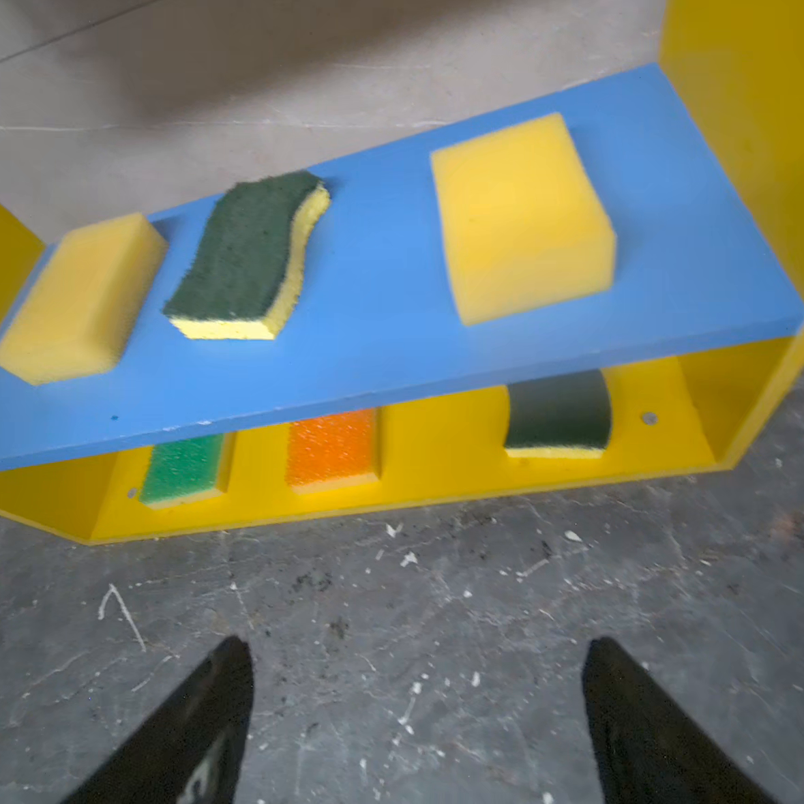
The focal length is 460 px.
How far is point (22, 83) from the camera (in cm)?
45.8
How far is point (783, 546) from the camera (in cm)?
26.7
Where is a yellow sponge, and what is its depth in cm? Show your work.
Pixel: (72, 324)
Edges: (40, 383), (138, 213)
Span in the image = √((138 - 40)² + (383 - 213)²) = 196 px
True span ≈ 12.2 cm
Distance from the camera = focal length · true span / span in the image = 460 · 12.2 / 196 = 28.6 cm
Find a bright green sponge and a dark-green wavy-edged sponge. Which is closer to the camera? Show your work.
Bright green sponge: at (190, 464), depth ≈ 37.5 cm
Dark-green wavy-edged sponge: at (236, 296), depth ≈ 24.9 cm
Comparison: 24.9 < 37.5
Closer: dark-green wavy-edged sponge
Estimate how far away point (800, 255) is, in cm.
18.1
